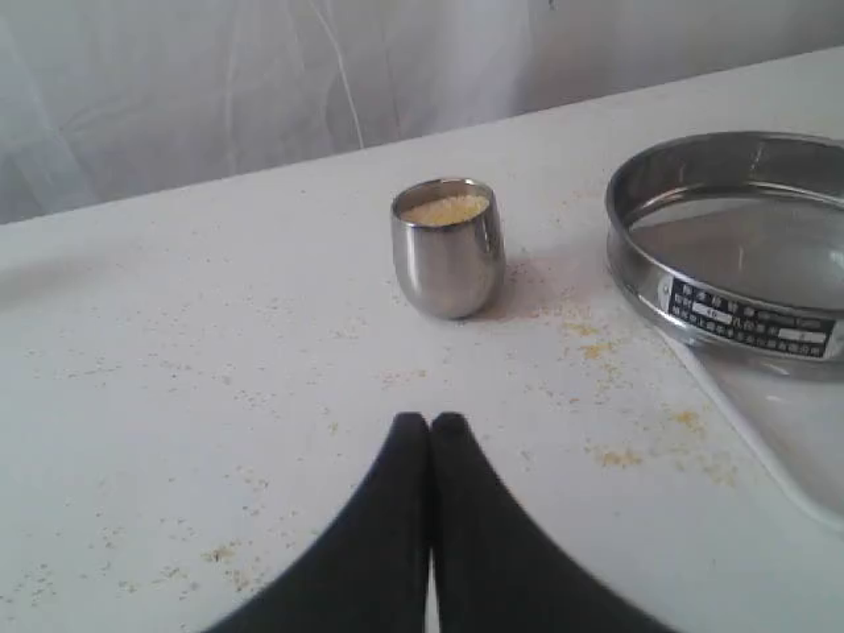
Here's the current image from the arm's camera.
Operator: I need the width of the cup @ 449,256.
Robot: Roughly 6.9 cm.
Operator: Is the grains @ 446,209 or is the tray @ 793,442 the farther one from the camera?
Robot: The more distant is the grains.
Operator: Checking: how far is the cup @ 449,256 from my camera right now?
Robot: 38.6 cm.
Operator: how far between the tray @ 793,442 and the sieve @ 637,256
Robot: The distance is about 11.9 cm.
